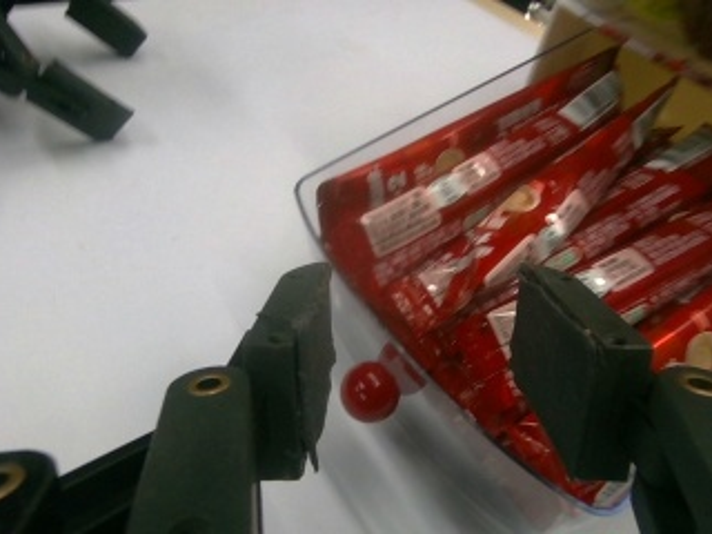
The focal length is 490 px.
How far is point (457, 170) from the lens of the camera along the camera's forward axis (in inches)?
6.35

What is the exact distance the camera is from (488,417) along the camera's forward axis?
125mm

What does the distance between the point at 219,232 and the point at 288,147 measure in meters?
0.07

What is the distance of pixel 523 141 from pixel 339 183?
0.07 metres

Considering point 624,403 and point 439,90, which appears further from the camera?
point 439,90

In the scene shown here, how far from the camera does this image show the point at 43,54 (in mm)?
309

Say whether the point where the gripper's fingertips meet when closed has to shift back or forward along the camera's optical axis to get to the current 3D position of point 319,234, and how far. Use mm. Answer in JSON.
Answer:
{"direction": "forward", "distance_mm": 41}

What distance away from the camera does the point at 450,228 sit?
0.16m

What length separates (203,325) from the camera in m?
0.19

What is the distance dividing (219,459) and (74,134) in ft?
0.85

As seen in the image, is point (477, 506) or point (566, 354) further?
point (477, 506)

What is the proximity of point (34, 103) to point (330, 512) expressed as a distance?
0.22 metres

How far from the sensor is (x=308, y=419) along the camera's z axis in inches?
3.01

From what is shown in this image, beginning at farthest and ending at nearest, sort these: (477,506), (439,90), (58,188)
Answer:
1. (439,90)
2. (58,188)
3. (477,506)

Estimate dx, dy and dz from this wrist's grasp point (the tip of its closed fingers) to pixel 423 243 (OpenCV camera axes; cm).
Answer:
(0.7, -1.4, 4.2)

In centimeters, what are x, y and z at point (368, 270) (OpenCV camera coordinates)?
(0.4, 0.1, 14.3)

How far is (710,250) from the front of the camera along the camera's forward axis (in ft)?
0.47

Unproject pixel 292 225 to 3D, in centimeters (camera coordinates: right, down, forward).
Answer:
(-2.9, -1.9, 22.8)

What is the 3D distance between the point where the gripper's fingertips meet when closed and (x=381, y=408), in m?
0.04

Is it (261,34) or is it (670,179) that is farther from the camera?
(261,34)

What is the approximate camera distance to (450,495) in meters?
0.15

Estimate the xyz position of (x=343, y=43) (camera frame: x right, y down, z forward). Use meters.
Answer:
(-0.009, -0.169, 0.366)

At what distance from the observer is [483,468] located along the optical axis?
0.16m

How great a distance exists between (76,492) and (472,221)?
0.439 ft

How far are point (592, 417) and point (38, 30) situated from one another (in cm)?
40.1

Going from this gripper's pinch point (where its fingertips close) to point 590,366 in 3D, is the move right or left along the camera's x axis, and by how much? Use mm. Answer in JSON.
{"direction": "right", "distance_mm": 19}

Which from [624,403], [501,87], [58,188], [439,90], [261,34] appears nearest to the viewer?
[624,403]
